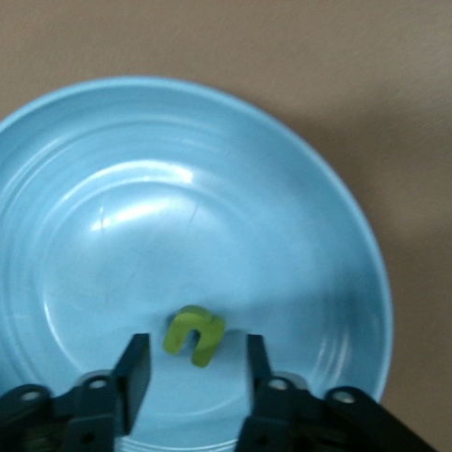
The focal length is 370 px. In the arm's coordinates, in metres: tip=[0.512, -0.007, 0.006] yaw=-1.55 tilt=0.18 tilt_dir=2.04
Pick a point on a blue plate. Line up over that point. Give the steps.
Blue plate: pixel (127, 200)
Going straight down, the gripper lands at: (196, 368)
Offset right in the image ≈ -0.030 m
Offset up in the image ≈ 0.076 m
Image right, in the arm's axes = (cos(yaw), sin(yaw)) = (cos(-1.55), sin(-1.55)) = (0.021, -1.000)
Image up, in the arm's axes = (-sin(yaw), cos(yaw)) = (1.000, 0.021)
Move = offset right * image right + offset up * image up = -0.030 * (0.021, -1.000) + 0.076 * (1.000, 0.021) = (0.075, 0.032) m
Target = tip + move = (0.512, -0.007) + (0.075, 0.032) = (0.587, 0.025) m
Length of the move = sqrt(0.075^2 + 0.032^2) = 0.082 m
Lined up already (within 0.02 m)? 0.082 >= 0.02, so no
